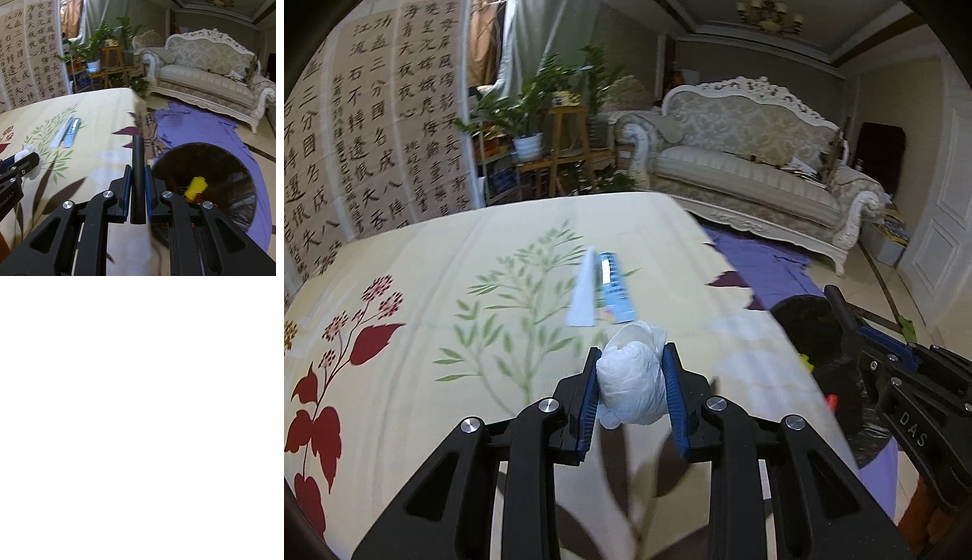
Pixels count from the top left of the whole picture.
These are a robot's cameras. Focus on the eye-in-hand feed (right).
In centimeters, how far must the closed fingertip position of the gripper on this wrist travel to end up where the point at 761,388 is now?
11.0

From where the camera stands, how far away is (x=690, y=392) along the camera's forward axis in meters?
0.08

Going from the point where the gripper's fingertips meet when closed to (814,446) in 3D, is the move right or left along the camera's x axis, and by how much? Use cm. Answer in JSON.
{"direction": "right", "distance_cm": 5.2}

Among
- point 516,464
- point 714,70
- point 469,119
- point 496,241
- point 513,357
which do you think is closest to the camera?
point 516,464

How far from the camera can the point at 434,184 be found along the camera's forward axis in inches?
31.55

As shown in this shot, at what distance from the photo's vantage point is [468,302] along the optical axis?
222 millimetres

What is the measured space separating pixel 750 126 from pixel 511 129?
1.75 meters

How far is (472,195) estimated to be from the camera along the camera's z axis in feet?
3.31

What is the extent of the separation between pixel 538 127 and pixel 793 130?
1.88 metres

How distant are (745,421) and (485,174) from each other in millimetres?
1541

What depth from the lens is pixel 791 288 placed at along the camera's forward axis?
4.122ft

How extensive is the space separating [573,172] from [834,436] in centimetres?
156.6

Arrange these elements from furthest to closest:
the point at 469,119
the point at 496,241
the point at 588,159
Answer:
the point at 588,159, the point at 469,119, the point at 496,241

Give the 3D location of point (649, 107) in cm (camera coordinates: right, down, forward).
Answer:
(25.8, -275.4, 330.2)

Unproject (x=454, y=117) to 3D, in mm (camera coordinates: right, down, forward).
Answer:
(-740, -721, 735)

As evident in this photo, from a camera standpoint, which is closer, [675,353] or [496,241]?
[675,353]

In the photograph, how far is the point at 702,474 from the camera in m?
0.12

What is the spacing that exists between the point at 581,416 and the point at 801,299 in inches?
15.67

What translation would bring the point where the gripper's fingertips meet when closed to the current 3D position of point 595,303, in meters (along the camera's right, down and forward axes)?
(-0.031, -0.022, 0.099)

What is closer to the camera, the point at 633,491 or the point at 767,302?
the point at 633,491

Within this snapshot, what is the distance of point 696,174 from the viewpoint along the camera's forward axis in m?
1.49

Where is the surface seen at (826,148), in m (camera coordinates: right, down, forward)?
(1.557, -1.133, 1.448)

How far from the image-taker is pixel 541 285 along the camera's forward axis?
0.812 ft

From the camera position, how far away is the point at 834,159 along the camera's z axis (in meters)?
1.36

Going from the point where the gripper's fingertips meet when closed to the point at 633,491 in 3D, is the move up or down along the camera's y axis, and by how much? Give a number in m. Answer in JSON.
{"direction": "down", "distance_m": 0.079}

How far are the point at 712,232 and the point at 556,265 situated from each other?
1522mm

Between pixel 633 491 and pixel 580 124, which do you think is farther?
pixel 580 124
